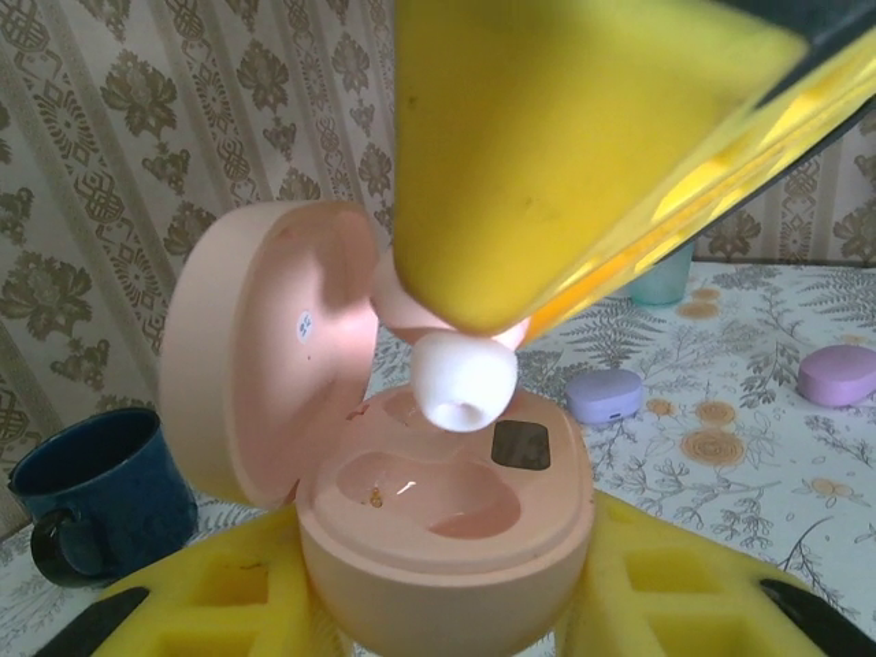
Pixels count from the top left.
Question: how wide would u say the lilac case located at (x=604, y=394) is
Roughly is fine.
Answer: 2 inches

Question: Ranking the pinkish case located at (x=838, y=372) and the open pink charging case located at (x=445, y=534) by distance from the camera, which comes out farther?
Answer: The pinkish case

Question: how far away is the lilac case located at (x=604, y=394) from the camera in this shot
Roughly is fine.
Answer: 16 inches

